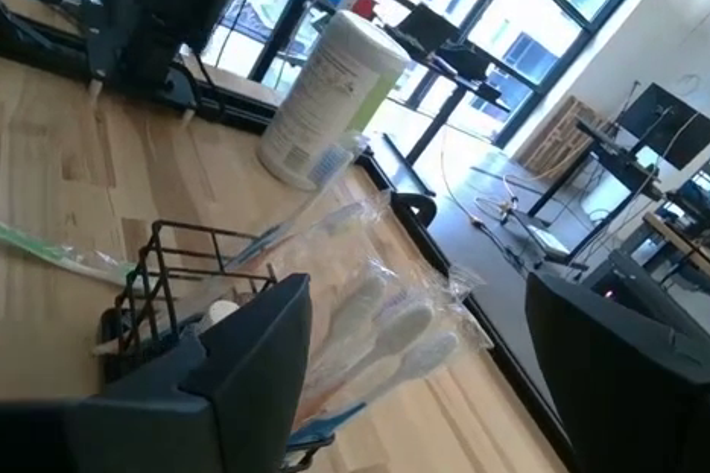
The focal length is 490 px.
The separation between the fingertips and the toothbrush at pixel <426, 356> measures 13.3 centimeters.
